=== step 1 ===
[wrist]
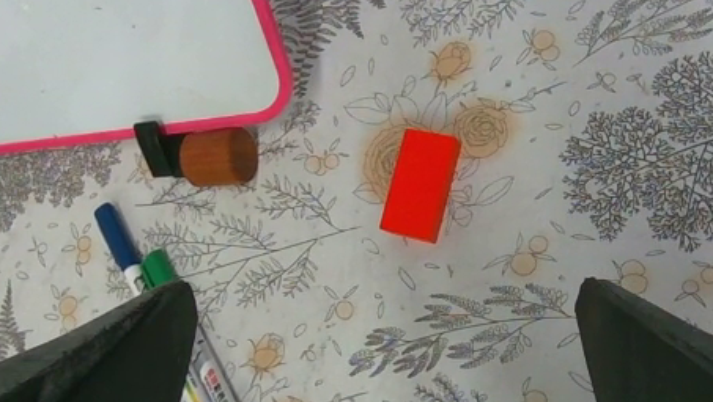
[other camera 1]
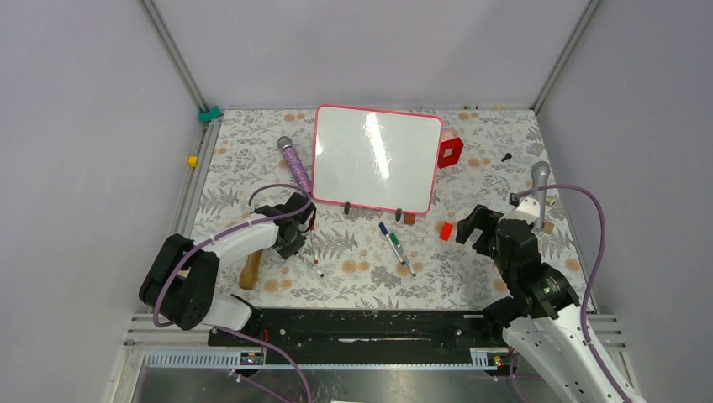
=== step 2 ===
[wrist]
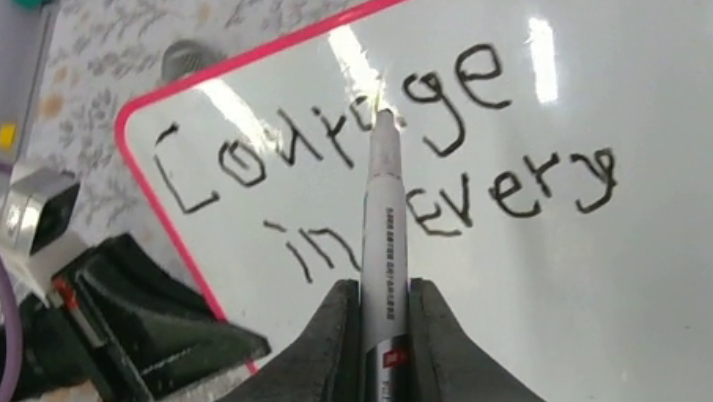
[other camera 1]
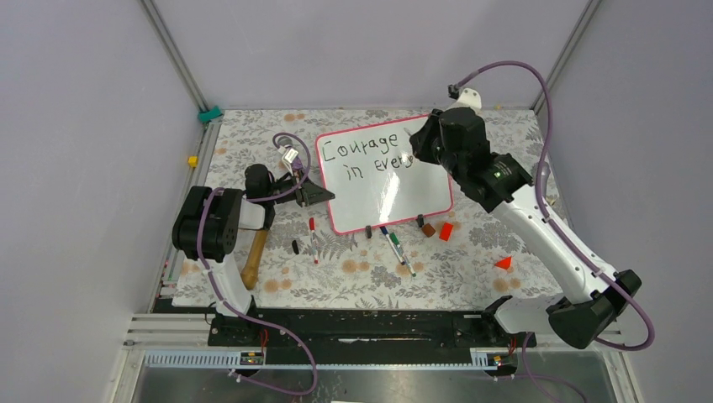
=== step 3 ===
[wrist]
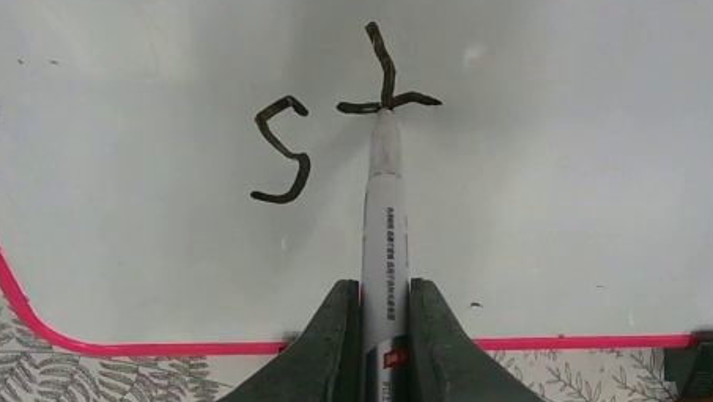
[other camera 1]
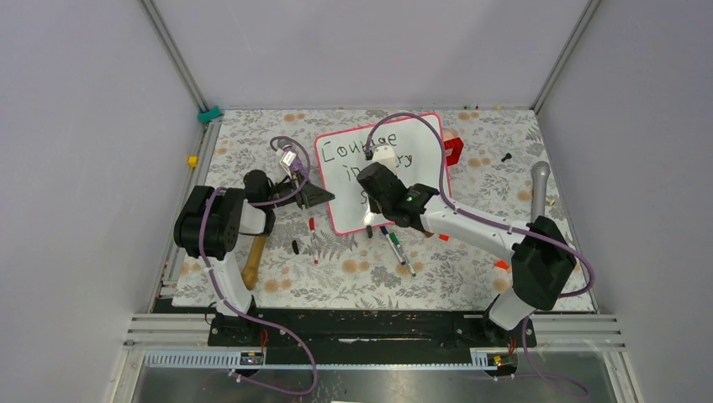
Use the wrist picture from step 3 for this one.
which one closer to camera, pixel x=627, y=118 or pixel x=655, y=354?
Pixel x=627, y=118
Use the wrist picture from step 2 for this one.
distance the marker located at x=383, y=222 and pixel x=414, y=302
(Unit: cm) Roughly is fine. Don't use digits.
Three centimetres
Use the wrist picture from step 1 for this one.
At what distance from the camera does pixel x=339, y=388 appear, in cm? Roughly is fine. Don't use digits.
Thirty-three centimetres
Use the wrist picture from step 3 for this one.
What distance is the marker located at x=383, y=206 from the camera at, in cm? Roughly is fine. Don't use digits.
Sixteen centimetres
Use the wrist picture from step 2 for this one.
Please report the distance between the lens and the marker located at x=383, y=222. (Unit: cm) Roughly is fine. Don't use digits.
Fifteen centimetres
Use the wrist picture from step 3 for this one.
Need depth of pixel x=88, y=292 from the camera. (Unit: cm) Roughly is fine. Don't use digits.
Twenty-five centimetres
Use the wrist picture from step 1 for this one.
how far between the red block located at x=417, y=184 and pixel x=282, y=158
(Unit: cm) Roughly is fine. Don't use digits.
Eight centimetres
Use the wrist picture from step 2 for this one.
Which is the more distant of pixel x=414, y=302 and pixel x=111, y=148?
Pixel x=111, y=148
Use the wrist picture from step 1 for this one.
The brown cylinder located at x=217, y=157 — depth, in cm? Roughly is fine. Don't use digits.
Thirty-four centimetres
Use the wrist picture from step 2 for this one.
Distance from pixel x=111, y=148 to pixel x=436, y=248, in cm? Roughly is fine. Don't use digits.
Forty-five centimetres
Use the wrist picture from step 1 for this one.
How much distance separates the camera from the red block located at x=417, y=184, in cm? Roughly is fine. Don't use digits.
Thirty-two centimetres
